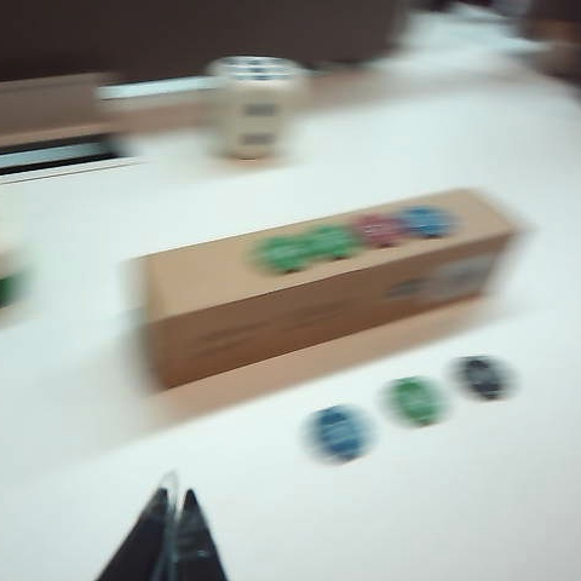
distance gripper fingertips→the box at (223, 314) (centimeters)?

approx. 25.6 cm

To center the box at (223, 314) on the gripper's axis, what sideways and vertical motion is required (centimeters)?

right: 0.5 cm, down: 10.3 cm

